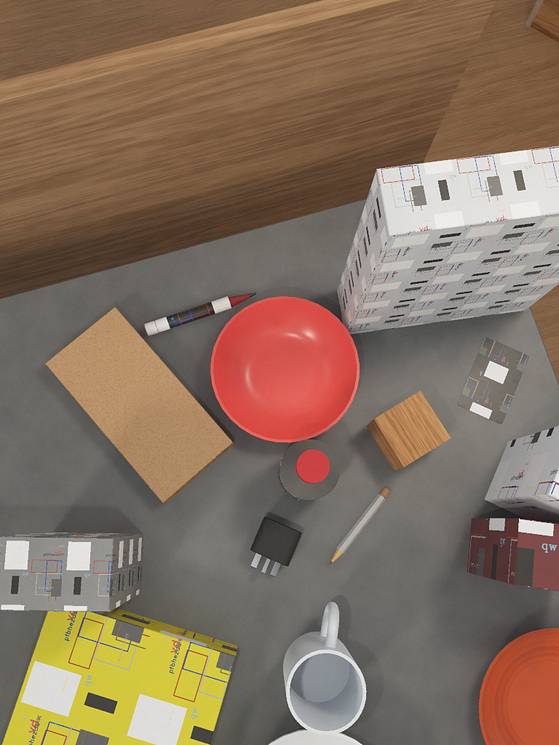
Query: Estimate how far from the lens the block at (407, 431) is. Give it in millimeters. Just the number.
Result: 763
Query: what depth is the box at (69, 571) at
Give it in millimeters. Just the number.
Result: 627
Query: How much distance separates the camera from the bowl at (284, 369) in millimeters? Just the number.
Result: 827
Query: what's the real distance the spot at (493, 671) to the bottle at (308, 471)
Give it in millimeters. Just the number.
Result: 299
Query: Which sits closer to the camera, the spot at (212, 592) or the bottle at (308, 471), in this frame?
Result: bottle at (308, 471)
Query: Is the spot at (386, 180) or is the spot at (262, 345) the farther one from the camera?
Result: spot at (262, 345)
